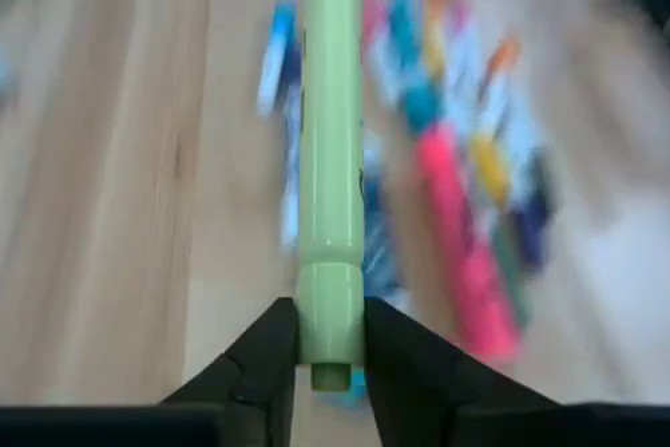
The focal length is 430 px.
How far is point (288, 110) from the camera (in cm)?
24.0
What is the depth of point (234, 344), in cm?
7.8
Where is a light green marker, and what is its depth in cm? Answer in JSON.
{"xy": [329, 296], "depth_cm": 9.7}
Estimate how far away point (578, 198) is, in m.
0.234
